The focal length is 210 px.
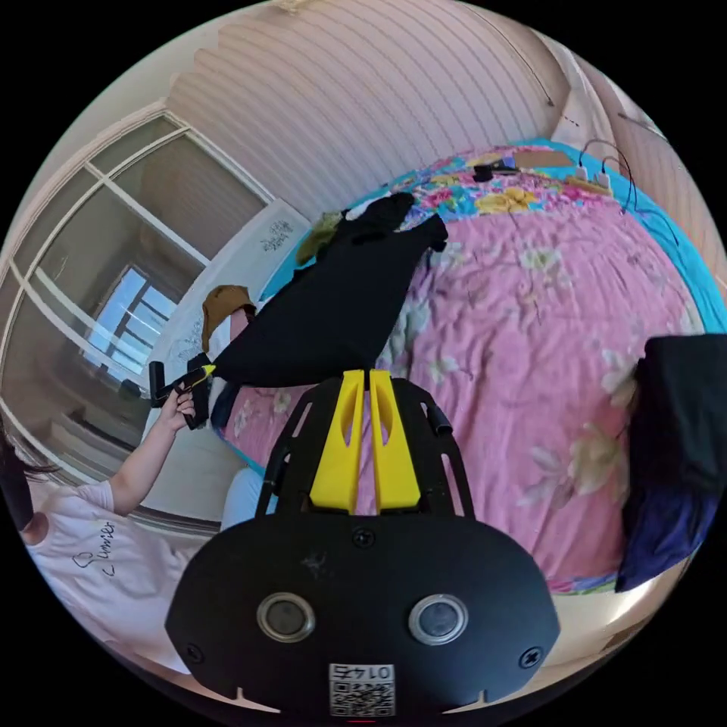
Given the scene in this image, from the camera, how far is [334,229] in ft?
3.43

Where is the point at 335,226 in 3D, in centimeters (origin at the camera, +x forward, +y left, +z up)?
(105.7, 16.8, 83.9)

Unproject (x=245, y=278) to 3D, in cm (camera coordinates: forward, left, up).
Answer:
(124.1, 80.7, 63.7)

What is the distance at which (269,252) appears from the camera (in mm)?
1356

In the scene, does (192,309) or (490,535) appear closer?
(490,535)

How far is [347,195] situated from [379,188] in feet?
0.89

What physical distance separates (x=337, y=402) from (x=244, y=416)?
0.73 metres

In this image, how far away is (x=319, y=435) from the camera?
0.08 m

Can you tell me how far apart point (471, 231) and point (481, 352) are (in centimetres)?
37.3

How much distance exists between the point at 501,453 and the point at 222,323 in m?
0.87

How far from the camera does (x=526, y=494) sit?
183 millimetres

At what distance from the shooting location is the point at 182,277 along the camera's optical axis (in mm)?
1022

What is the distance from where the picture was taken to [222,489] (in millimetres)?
1145

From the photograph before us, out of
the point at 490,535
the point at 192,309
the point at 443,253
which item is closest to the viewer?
the point at 490,535

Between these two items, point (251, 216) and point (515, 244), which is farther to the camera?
point (251, 216)

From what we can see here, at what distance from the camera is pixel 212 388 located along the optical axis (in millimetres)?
768

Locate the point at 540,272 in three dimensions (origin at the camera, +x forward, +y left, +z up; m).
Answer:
(0.291, -0.330, 0.186)

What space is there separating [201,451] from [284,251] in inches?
61.39

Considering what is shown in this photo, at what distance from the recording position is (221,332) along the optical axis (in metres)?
0.67

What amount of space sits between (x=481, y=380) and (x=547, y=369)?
99 mm

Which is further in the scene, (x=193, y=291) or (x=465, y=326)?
(x=193, y=291)

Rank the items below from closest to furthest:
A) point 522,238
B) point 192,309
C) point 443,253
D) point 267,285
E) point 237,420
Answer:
point 522,238 → point 443,253 → point 237,420 → point 192,309 → point 267,285

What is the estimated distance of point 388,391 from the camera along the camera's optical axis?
0.332 ft
